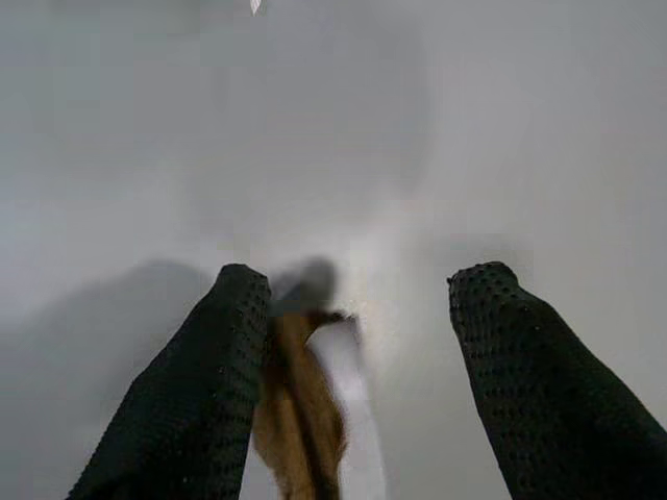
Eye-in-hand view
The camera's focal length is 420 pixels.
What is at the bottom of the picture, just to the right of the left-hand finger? It is a brown and white item that looks like a piece of paper or cloth.
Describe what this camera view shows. Two dark, textured gripper fingers reach in from the bottom corners over a plain pale grey surface. A brown and white crumpled-looking item lies beside the left finger, and soft shadows fall across the surface. A tiny pale tip of something shows at the top edge.
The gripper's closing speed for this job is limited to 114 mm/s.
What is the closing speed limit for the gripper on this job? The closing speed limit is 114 mm/s.
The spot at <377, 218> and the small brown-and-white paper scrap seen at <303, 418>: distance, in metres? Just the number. 0.058
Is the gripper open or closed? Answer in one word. Open
